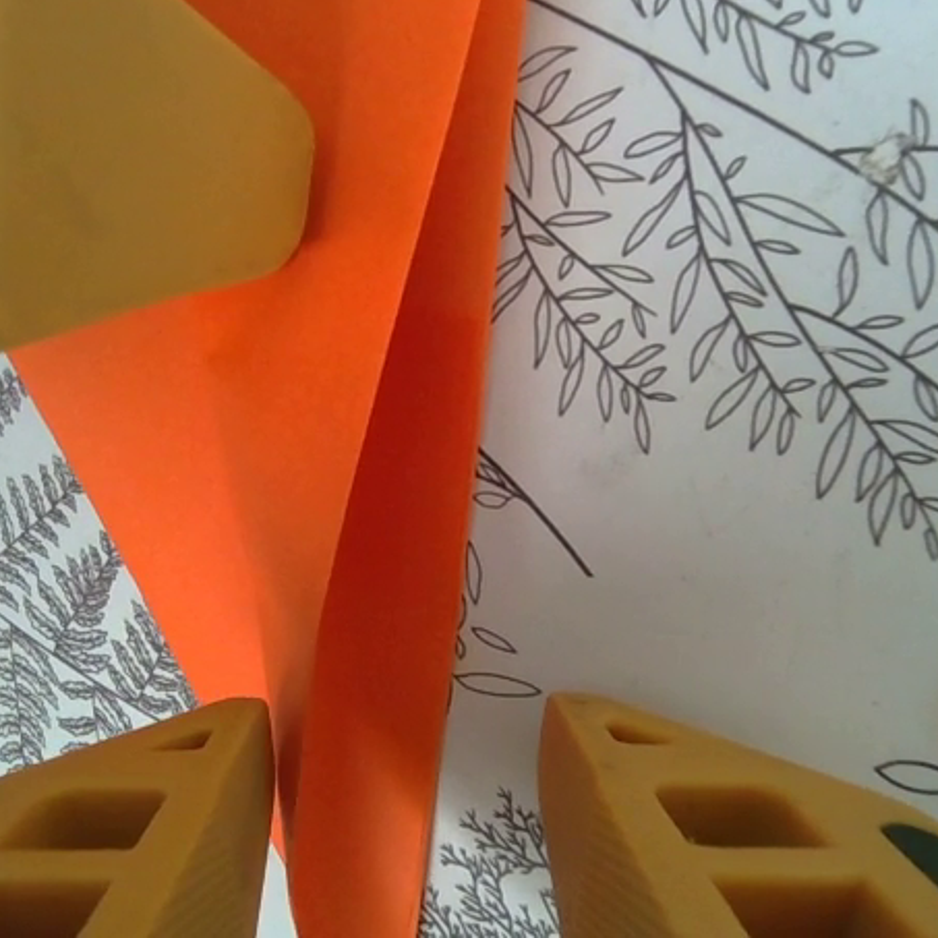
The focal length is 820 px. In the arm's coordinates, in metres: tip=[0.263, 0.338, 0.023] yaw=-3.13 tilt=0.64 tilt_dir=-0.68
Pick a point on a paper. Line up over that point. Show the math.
Paper: pixel (808, 100)
Where the gripper would land: (434, 717)
Error right in the picture ≈ 0.040 m
Error up in the picture ≈ 0.067 m
Picture right, in the arm's axes = (cos(yaw), sin(yaw)) = (cos(-3.13), sin(-3.13)) = (-1.000, -0.012)
Picture up, in the arm's axes = (-sin(yaw), cos(yaw)) = (0.012, -1.000)
Move = error right × picture right + error up × picture up = 0.040 × (-1.000, -0.012) + 0.067 × (0.012, -1.000) = (-0.039, -0.067) m
New position = tip + move = (0.263, 0.338) + (-0.039, -0.067) = (0.224, 0.271) m
Length of the move = √((-0.039)² + (-0.067)²) = 0.078 m
Already lined up (within 0.02 m)? 0.078 ≥ 0.02, so no
